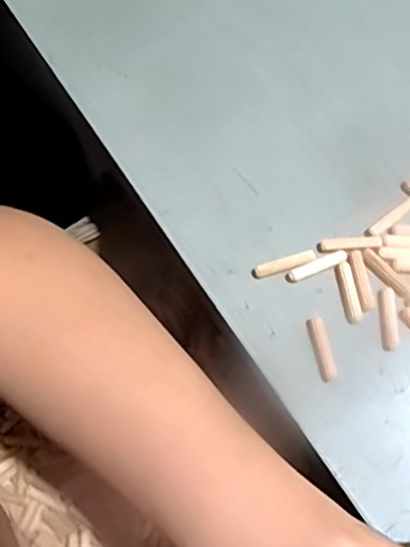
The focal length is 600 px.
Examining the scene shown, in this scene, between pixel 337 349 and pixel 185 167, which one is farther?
pixel 185 167

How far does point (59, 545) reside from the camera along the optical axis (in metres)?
0.39

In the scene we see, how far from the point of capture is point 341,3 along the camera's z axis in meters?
0.33

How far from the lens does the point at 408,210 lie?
0.28 meters

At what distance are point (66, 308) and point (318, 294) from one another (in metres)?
0.11

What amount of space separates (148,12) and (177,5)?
16mm

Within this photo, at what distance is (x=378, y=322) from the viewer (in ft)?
0.89

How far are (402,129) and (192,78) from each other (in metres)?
0.12

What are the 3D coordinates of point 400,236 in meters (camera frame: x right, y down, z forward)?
(0.094, -0.018, 0.278)

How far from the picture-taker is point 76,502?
39.2cm

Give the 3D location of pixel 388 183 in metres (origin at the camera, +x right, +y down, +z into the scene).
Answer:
(0.093, -0.046, 0.292)

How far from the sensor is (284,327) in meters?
0.28

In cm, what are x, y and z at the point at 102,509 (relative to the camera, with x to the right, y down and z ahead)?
(-6.2, 14.6, 38.6)

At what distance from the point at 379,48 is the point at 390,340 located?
0.16 metres

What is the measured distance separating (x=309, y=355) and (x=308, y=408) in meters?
0.02

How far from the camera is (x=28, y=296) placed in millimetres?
268

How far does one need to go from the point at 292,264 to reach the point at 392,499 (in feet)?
0.37

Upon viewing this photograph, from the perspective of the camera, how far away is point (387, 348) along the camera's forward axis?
0.877ft

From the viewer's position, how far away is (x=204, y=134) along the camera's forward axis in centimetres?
31.9
